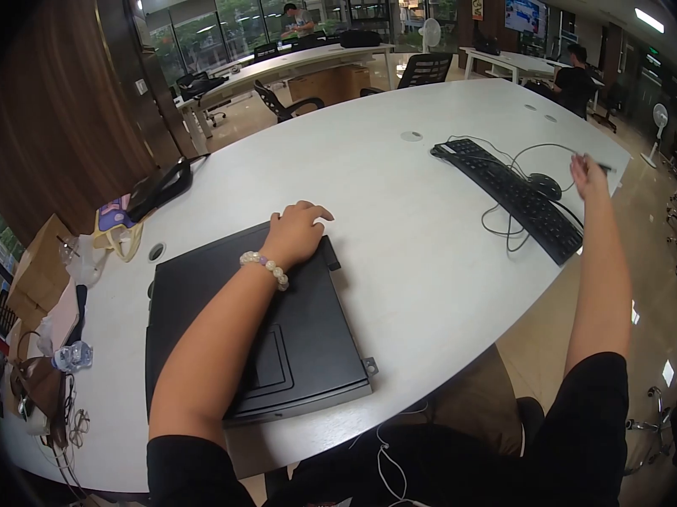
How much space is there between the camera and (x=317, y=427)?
11.48 inches

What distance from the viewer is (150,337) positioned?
31.1 centimetres

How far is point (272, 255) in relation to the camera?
0.998 feet

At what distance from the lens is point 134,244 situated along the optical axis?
588 millimetres

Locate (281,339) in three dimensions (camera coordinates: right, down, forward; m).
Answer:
(-0.068, 0.101, 0.290)

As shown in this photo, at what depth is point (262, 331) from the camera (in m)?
0.298

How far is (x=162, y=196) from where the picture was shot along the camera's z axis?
2.211 feet

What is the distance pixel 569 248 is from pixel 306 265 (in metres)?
0.499

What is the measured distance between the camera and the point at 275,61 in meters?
2.084

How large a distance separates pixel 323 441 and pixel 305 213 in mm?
321

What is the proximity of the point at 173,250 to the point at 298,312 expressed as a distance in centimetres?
44.4

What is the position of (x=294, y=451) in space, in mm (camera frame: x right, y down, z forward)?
(-63, 270, 274)

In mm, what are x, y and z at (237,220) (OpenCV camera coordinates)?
(-244, -79, 590)

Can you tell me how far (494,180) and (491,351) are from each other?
42.6 cm

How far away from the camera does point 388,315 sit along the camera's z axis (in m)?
0.380

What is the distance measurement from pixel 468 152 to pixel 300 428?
698 millimetres

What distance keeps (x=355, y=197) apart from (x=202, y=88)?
2.335 meters

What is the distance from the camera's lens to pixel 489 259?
409mm
